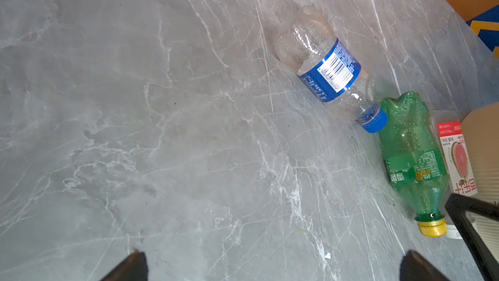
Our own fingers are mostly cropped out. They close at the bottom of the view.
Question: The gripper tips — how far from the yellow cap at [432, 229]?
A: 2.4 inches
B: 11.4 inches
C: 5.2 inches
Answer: B

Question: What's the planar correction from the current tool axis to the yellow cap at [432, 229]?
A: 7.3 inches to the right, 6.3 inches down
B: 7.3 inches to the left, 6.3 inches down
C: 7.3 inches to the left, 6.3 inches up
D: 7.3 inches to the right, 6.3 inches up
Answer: A

